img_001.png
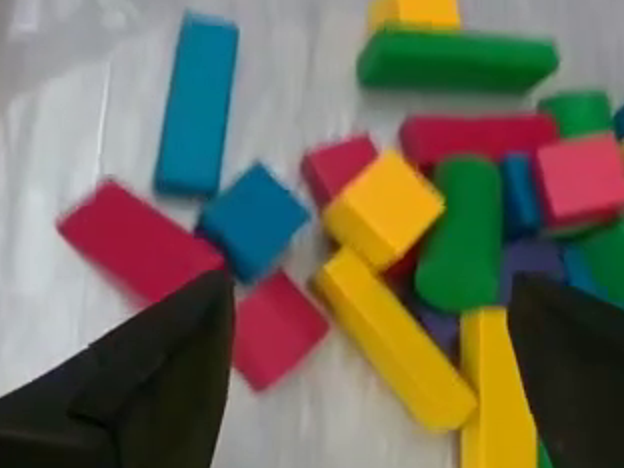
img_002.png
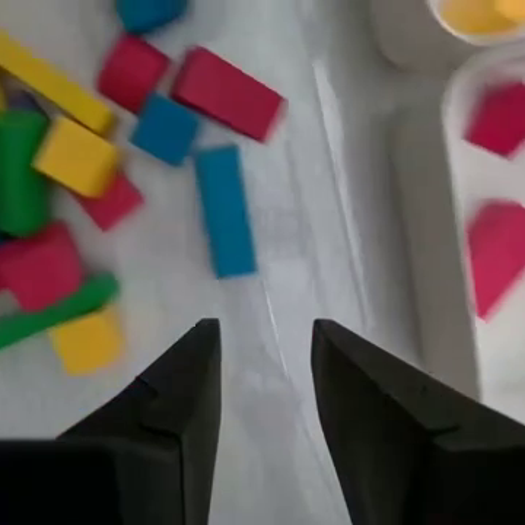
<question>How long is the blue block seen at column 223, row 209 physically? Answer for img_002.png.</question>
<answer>It comes to about 0.074 metres.</answer>
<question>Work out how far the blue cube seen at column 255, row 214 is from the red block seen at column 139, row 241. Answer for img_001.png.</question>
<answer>Best guess: 0.043 metres.</answer>
